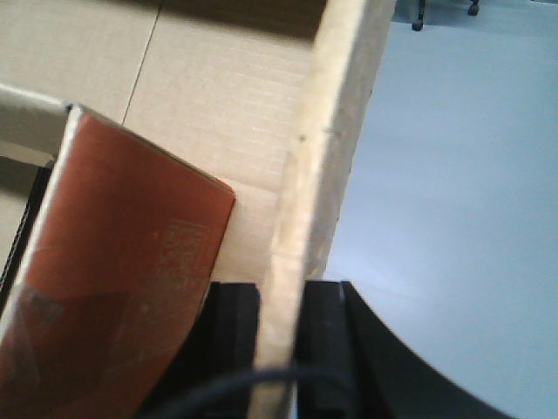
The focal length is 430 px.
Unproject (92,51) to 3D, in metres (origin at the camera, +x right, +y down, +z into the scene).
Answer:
(-0.129, -0.101, 0.300)

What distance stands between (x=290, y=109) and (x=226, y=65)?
0.055m

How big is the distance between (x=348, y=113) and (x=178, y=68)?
0.183 meters

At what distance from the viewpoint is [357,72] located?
0.142m

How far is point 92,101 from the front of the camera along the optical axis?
11.46 inches

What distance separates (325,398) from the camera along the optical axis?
0.077 metres

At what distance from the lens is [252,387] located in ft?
0.284

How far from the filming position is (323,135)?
113 millimetres

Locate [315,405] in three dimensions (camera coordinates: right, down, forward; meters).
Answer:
(0.006, 0.037, 0.076)

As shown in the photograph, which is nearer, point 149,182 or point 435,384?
point 435,384

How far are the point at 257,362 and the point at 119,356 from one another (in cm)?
12.7

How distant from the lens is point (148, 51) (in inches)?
11.56

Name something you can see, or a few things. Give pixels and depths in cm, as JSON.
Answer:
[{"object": "packet", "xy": [123, 263], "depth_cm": 17.2}]

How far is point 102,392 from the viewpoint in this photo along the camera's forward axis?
0.620 feet

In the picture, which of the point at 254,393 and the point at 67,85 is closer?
the point at 254,393

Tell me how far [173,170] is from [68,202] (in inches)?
2.20

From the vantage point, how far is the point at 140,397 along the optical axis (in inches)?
8.88
